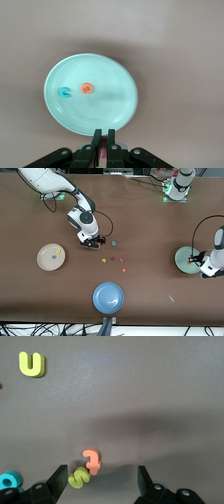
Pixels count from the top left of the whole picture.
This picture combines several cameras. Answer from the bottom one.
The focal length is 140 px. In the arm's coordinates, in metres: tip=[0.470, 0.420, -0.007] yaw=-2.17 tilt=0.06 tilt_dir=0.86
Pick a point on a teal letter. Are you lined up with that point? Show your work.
Teal letter: pixel (9, 481)
Spot straight below the gripper: (104, 468)
Offset right in the image ≈ -0.121 m
Offset up in the image ≈ -0.016 m
Image right, in the arm's axes = (cos(yaw), sin(yaw)) = (cos(-2.17), sin(-2.17)) = (-0.564, -0.826)
Image up, in the arm's axes = (-sin(yaw), cos(yaw)) = (0.826, -0.564)
Move = offset right * image right + offset up * image up = -0.121 * (-0.564, -0.826) + (-0.016) * (0.826, -0.564) = (0.055, 0.109) m
New position = tip + move = (0.470, 0.420) + (0.055, 0.109) = (0.525, 0.529) m
Length of the move = sqrt(0.055^2 + 0.109^2) = 0.122 m
Lined up (within 0.02 m)? 0.122 >= 0.02, so no
